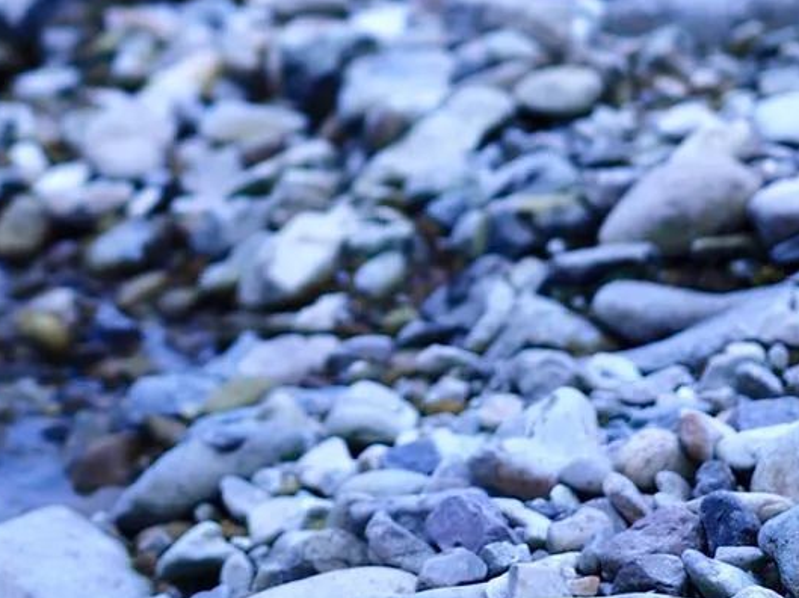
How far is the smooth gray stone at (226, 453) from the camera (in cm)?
464.8
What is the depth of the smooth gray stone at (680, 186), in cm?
491.4
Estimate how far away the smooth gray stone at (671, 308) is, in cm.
466.0
